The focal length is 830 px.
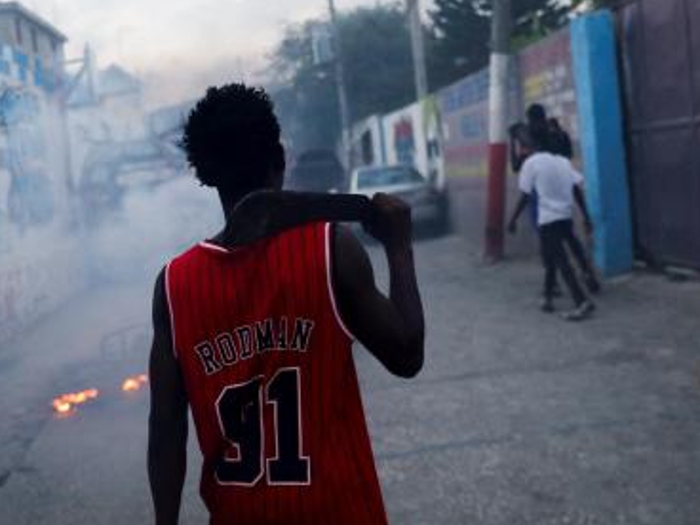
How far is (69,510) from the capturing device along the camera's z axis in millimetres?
4243

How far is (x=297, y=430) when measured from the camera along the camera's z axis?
5.56ft

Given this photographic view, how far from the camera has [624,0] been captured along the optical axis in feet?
29.0

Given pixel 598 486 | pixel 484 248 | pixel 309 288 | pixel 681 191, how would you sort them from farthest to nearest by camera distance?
pixel 484 248 → pixel 681 191 → pixel 598 486 → pixel 309 288

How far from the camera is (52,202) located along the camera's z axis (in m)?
12.5

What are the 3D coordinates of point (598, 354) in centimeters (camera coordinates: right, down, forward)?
(178, 66, 613)

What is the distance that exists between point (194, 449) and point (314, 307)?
12.1ft

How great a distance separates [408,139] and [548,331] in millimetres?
15241

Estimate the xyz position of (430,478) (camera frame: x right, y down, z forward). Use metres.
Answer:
(0.39, 1.06, 4.19)

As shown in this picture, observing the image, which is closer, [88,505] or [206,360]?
[206,360]

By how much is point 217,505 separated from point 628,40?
325 inches

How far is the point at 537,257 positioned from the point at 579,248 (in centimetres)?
378

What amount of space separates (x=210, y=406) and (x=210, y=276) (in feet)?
0.91

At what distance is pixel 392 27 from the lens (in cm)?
4042

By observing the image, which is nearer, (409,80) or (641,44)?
(641,44)

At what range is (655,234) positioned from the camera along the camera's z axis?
29.0 ft

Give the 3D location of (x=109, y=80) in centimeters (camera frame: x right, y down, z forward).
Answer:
(-1957, -1476, 6559)

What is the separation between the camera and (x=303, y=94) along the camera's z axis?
1704 inches

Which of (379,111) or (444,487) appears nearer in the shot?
(444,487)

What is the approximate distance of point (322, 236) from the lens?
1.65 m

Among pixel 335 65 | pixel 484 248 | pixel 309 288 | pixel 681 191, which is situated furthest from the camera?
pixel 335 65

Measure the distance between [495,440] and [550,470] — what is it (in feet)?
1.74

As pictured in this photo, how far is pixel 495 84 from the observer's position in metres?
11.6
